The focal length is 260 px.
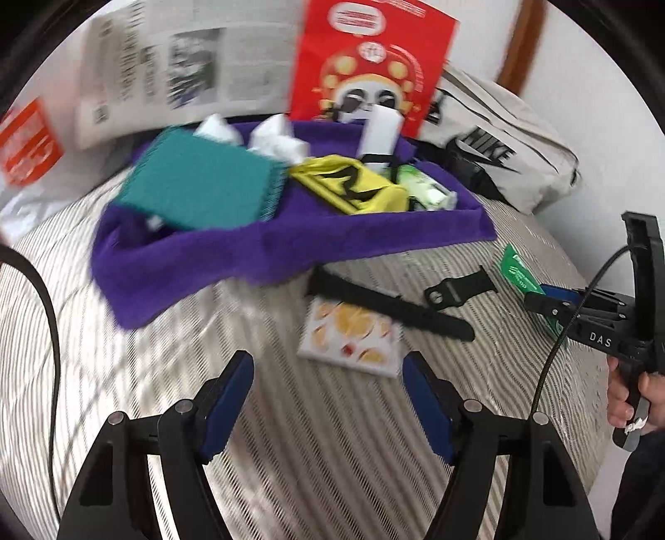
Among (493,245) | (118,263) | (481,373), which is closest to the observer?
(118,263)

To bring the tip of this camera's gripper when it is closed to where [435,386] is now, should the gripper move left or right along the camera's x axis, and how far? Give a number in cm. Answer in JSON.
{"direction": "right", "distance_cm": 3.9}

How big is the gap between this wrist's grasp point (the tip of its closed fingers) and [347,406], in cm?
3.2

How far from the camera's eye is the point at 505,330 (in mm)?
184

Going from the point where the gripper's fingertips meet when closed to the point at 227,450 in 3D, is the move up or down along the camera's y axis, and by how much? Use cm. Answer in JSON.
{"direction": "down", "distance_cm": 4.8}

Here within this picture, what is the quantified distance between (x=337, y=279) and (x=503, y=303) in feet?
0.547

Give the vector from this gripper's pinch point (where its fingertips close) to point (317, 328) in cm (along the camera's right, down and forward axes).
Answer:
(-0.6, -1.0, 2.3)

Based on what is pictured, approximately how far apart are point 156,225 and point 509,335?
29.7 centimetres

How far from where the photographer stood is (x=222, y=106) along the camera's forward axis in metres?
0.229

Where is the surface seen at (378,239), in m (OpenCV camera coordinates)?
(0.038, -0.036, 0.187)

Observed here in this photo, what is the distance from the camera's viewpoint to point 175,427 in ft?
0.192

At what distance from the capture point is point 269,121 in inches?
9.09

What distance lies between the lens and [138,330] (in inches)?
5.06

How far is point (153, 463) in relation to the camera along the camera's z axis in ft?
0.284

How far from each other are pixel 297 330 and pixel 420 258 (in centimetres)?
12.7

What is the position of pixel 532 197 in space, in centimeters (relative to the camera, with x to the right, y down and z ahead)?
(36.8, -16.4, 32.9)

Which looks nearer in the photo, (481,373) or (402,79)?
(481,373)

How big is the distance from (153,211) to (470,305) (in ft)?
0.828

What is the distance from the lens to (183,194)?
14.5 cm

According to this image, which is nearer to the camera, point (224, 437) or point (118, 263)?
point (224, 437)

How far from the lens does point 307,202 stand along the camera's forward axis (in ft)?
0.726

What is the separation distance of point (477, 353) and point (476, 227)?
0.141 metres

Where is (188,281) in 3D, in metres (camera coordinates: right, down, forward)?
(-0.087, -0.004, 0.141)

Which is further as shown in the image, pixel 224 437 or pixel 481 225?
pixel 481 225

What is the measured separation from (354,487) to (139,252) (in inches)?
6.91

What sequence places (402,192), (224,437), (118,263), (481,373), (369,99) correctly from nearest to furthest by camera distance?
(224,437) → (118,263) → (481,373) → (402,192) → (369,99)

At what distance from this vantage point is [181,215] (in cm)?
14.1
